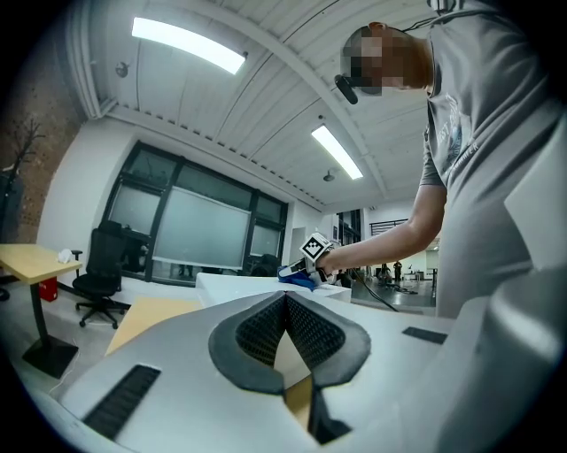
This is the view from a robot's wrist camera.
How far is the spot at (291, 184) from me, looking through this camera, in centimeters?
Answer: ~353 cm
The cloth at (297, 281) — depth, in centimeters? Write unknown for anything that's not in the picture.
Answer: ~46 cm
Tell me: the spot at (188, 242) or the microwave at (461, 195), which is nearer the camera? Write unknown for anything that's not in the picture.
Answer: unknown
